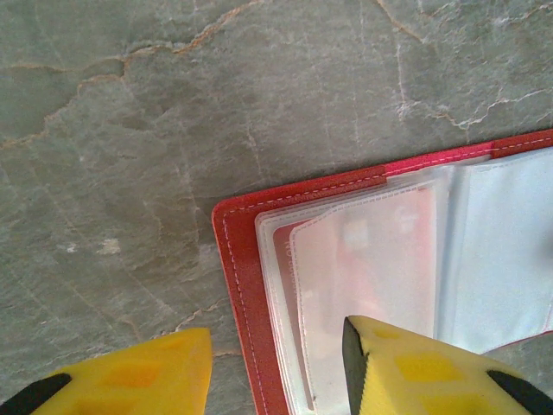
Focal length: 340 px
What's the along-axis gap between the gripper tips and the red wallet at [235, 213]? 0.024 metres
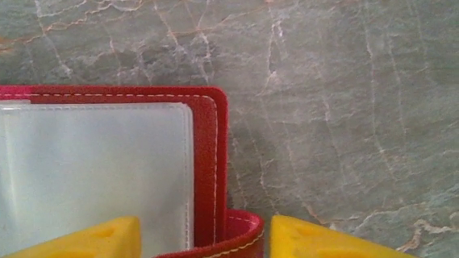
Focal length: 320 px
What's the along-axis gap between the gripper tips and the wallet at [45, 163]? 0.012 metres
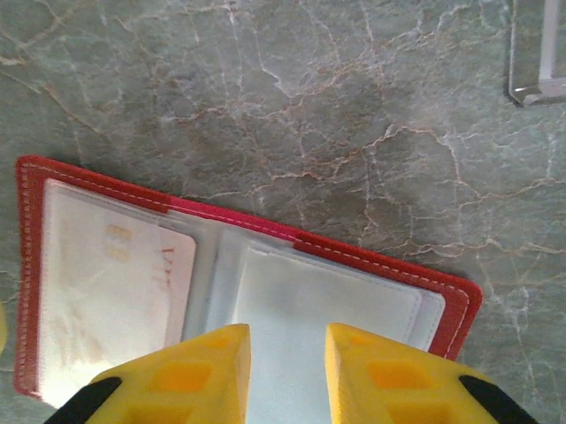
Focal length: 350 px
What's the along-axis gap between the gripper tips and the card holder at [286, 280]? 0.022 metres
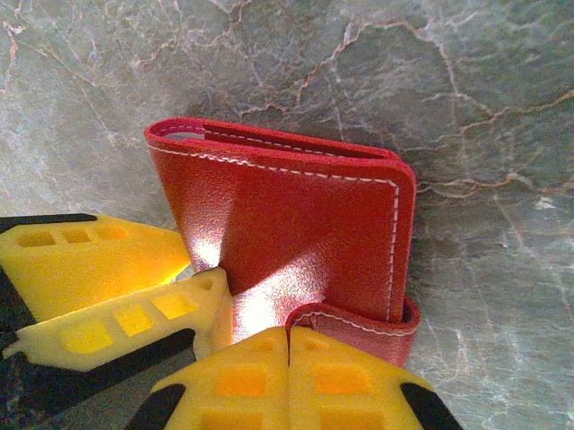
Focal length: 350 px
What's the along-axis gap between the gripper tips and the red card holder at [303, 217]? 0.007 metres
